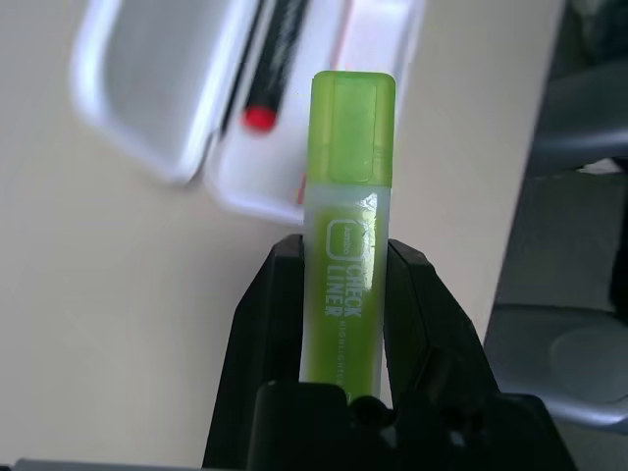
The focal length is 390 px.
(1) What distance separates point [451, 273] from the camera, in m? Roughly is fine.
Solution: 0.18 m
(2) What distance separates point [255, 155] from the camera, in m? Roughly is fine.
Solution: 0.19 m
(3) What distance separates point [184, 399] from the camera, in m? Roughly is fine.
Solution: 0.18 m
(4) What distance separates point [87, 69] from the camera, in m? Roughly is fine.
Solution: 0.11 m
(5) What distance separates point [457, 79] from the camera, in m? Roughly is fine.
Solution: 0.20 m
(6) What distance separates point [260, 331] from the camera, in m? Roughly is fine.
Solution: 0.08 m
